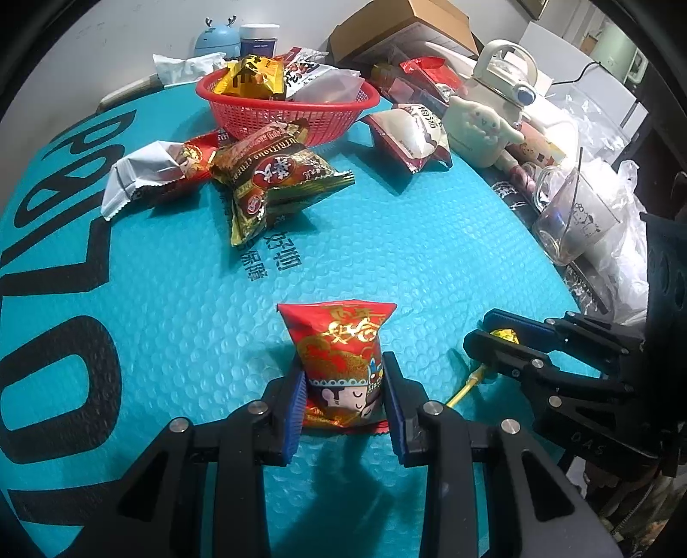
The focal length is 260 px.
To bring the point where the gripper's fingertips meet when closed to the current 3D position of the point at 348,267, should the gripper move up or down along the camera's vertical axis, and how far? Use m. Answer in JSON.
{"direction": "up", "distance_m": 0.049}

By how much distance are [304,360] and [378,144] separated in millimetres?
218

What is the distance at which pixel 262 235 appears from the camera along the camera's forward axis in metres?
0.162

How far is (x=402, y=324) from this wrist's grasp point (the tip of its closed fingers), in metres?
0.045

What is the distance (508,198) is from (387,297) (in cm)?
28.1

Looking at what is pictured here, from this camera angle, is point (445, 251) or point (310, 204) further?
point (445, 251)

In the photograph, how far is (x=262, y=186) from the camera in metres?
0.134

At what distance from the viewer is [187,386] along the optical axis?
10.8 centimetres

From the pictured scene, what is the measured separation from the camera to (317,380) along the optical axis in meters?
0.099

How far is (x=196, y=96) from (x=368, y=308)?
37.8 cm

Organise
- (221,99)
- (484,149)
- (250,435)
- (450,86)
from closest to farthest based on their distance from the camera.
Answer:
1. (250,435)
2. (221,99)
3. (484,149)
4. (450,86)

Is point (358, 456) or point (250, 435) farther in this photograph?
point (358, 456)

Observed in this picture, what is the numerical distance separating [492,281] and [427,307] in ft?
0.243

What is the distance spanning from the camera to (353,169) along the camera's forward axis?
22.0 cm

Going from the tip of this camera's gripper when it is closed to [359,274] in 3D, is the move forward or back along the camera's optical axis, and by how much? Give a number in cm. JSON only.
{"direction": "forward", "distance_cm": 3.3}

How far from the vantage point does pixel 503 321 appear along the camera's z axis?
15.1 centimetres

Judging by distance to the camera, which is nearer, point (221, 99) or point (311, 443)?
point (311, 443)

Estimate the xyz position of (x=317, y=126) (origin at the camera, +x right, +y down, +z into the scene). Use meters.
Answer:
(-0.019, -0.131, 0.182)

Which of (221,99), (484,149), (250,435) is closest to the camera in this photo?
(250,435)

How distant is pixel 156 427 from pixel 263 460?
0.245ft

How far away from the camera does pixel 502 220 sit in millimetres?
236

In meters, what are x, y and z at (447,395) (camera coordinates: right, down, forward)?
(0.062, 0.062, 0.137)

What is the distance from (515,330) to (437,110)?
36.0 cm

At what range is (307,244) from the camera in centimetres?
16.6

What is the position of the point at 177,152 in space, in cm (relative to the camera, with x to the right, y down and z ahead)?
(-11.8, -9.9, 14.3)

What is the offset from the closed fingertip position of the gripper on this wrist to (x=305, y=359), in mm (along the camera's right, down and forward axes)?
(-14, -8, -31)

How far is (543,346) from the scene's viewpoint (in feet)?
0.435
